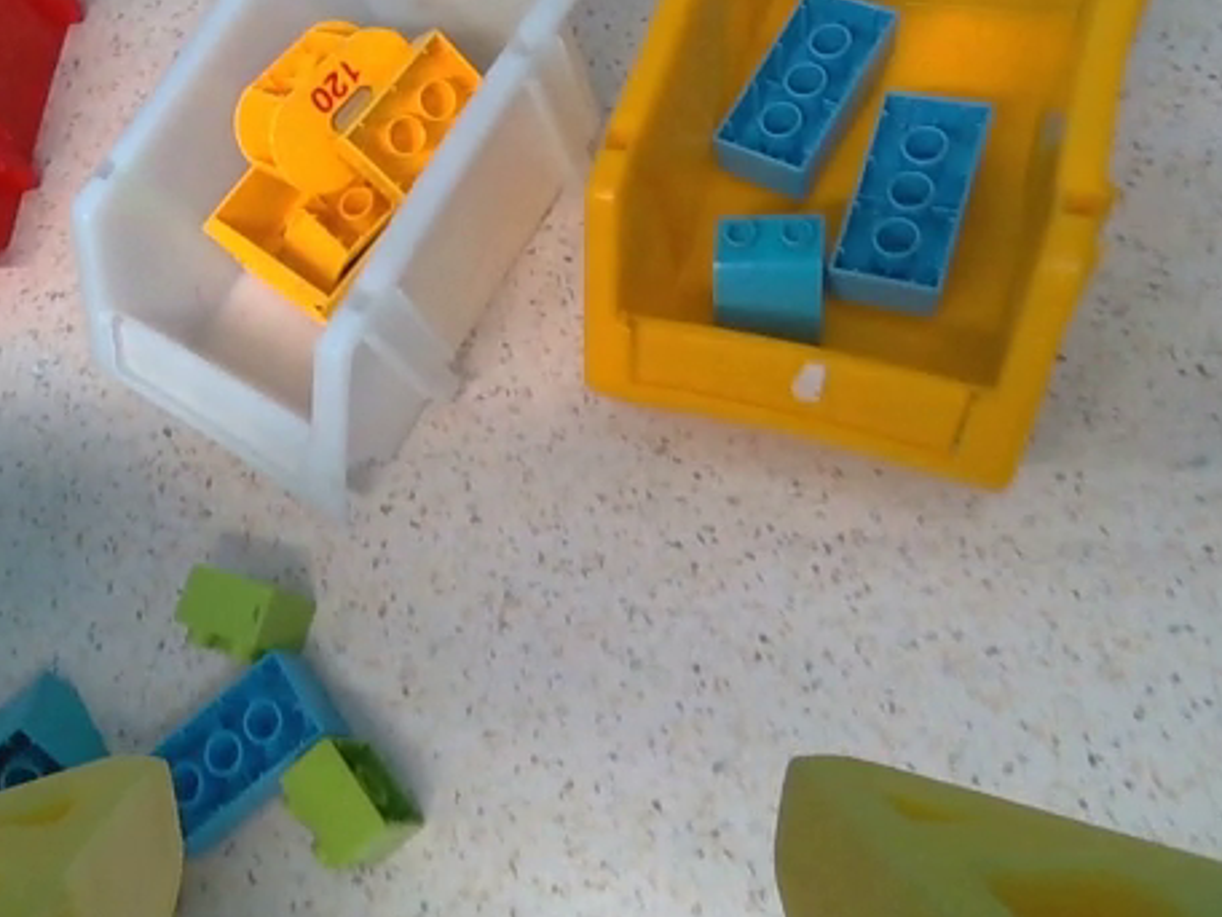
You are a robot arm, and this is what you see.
The physical width of the small green brick at (357, 811) comes out to 3.8 centimetres.
At its longest, the blue brick at (791, 113) measures roughly 6.7 centimetres.
The blue brick at (791, 113) has a width of 3.5 centimetres.
